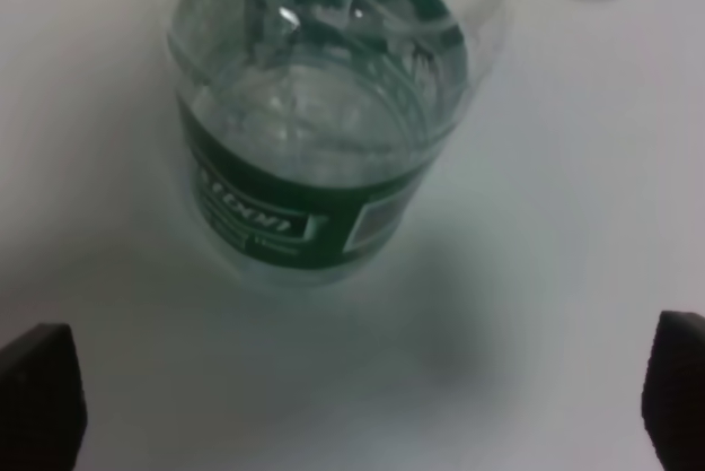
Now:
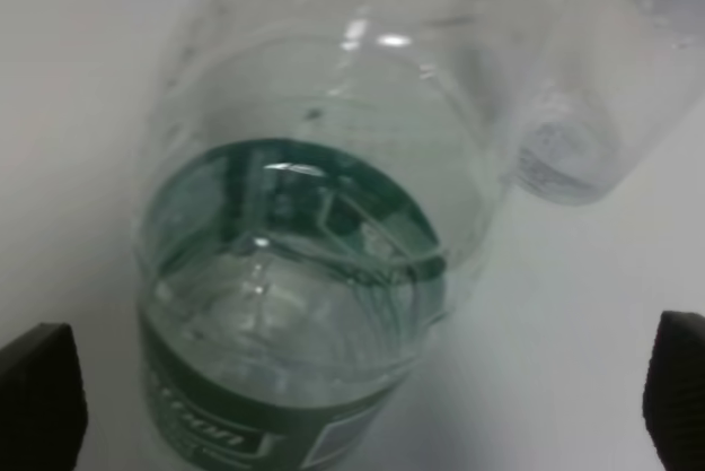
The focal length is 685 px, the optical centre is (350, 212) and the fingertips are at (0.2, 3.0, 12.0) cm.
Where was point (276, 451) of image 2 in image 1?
[321, 233]
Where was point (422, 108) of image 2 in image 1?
out of view
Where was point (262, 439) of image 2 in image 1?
[307, 222]
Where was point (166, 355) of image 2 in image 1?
[213, 149]
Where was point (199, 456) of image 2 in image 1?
[251, 247]
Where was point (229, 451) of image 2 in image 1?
[278, 237]
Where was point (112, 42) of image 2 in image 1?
out of view
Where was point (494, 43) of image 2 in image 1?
out of view
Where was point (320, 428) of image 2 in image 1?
[359, 208]
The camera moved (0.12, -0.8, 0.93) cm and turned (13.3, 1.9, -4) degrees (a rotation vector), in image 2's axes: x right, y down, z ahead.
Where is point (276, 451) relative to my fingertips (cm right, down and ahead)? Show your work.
Match in image 1: (321, 233)
Lens distortion: small
Without the rotation = (321, 233) rotated by (-13.3, -1.9, 4) degrees = (290, 393)
Shift in y = 393 - 451 = -58 px
Pixels from centre = 393 - 212 = 181 px
Depth = (focal length * move down - pixels from centre * move ahead) / shift = (685 * (-0.8) - 181 * 0.93) / (-58) = (-548 - 168.33) / (-58) = -716.33 / (-58) = 12.4 cm
Right of the camera = (x - centre x) * depth / focal length = (276 - 350) * 12.4 / 685 = -1.3 cm
Down from the camera = (y - centre y) * depth / focal length = (451 - 212) * 12.4 / 685 = 4.3 cm
From the fingertips = (right, down, depth) - fingertips = (-1.3, 4.3, 12.4) - (0.2, 3.0, 12.0) = (-1.5, 1.3, 0.4) cm
Between the fingers? maybe
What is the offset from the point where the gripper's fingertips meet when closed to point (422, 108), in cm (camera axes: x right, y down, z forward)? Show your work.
Match in image 1: out of view, so can't triangulate
Depth by eye ~ 27.4 cm
Right of the camera = (x - centre x) * depth / focal length = (422 - 350) * 27.4 / 685 = 2.9 cm
Down from the camera = (y - centre y) * depth / focal length = (108 - 212) * 27.4 / 685 = -4.2 cm
From the fingertips = (right, down, depth) - fingertips = (2.9, -4.2, 27.4) - (0.2, 3.0, 12.0) = (2.7, -7.2, 15.4) cm
Between the fingers? no
